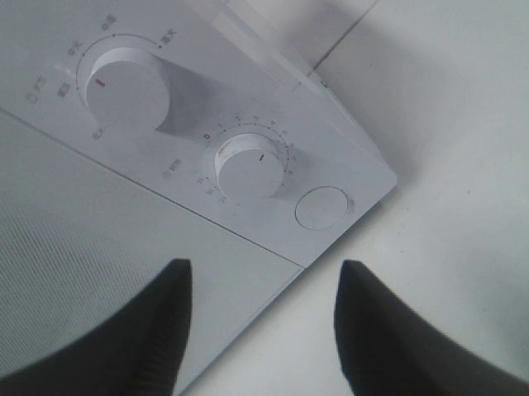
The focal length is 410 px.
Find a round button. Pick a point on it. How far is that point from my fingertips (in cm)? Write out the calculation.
Where the fingertips would meet: pixel (281, 321), depth ≈ 11.6 cm
Round button: pixel (324, 205), depth ≈ 25.9 cm
Ahead = object depth - fingertip depth = 25.9 - 11.6 = 14.3 cm
Right of the fingertips ≈ 3.3 cm
Down from the fingertips ≈ -2.4 cm
Straight-line distance = sqrt(ahead^2 + right^2 + down^2) = sqrt(14.3^2 + 3.3^2 + (-2.4)^2) = 14.9 cm
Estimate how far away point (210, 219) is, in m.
0.249
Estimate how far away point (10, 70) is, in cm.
18.6
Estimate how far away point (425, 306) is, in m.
0.229
